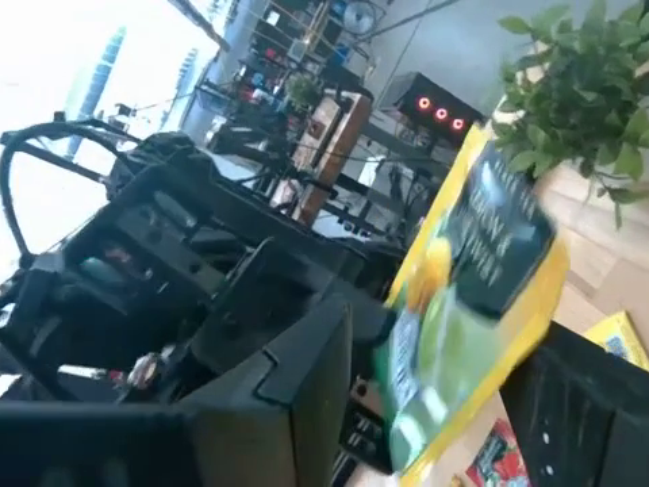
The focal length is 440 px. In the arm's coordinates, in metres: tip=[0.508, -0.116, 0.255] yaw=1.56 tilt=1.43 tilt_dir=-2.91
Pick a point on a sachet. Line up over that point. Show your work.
Sachet: pixel (475, 290)
Going straight down, the gripper lands at: (433, 318)
Gap right in the image ~ 0.017 m
Gap up in the image ~ -0.007 m (as if seen from straight overhead; perspective puts the point's pixel above the landing spot)
Image right, in the arm's axes = (cos(yaw), sin(yaw)) = (cos(1.56), sin(1.56)) = (0.011, 1.000)
Image up, in the arm's axes = (-sin(yaw), cos(yaw)) = (-1.000, 0.011)
Move = gap right * image right + gap up * image up = 0.017 * (0.011, 1.000) + (-0.007) * (-1.000, 0.011) = (0.007, 0.017) m
Target = tip + move = (0.508, -0.116) + (0.007, 0.017) = (0.515, -0.099) m
Distance to move = sqrt(0.007**2 + 0.017**2) = 0.018 m
Lined up before the move (within 0.02 m)? 0.018 < 0.02, so yes
